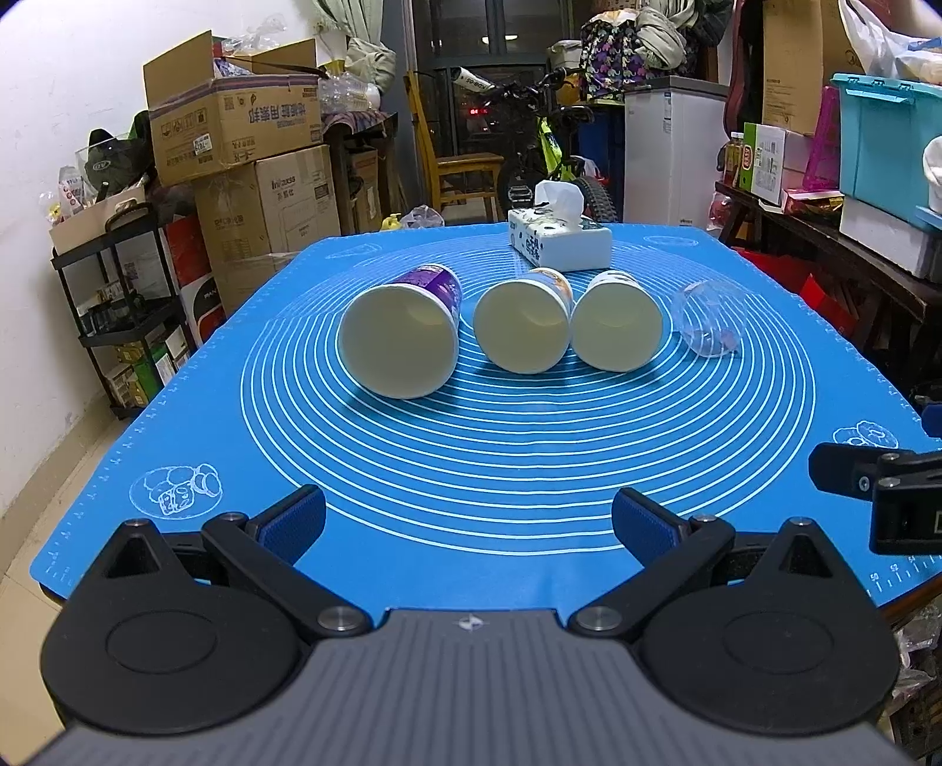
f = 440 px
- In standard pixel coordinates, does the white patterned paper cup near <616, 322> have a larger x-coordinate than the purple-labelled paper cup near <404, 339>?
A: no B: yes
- B
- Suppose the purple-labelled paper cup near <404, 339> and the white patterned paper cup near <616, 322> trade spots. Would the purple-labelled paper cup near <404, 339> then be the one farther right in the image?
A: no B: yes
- B
